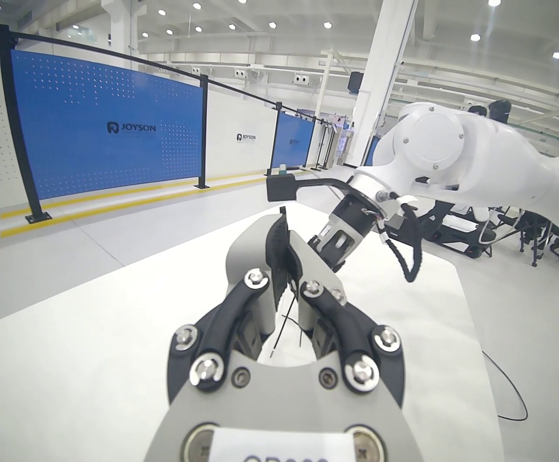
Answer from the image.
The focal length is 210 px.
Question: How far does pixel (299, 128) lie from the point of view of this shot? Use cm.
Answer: 389.4 cm

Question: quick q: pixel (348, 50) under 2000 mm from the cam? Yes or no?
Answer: No

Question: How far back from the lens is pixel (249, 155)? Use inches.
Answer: 122.1 in

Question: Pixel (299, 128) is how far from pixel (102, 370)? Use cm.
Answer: 425.8 cm

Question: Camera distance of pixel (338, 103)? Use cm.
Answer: 480.7 cm

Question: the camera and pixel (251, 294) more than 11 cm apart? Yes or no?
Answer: No

